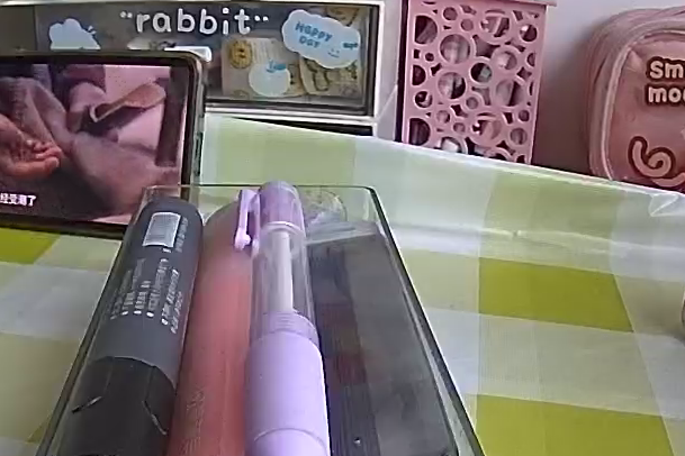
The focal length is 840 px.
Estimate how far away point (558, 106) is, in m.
0.437
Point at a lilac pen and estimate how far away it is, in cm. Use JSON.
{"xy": [285, 355], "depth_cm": 13.9}
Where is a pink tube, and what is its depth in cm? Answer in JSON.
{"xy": [213, 379], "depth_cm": 14.4}
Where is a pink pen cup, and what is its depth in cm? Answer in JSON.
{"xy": [475, 70], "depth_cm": 38.6}
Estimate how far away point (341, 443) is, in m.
0.129
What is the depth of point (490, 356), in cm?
25.1
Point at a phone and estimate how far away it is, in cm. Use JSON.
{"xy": [42, 147], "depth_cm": 33.1}
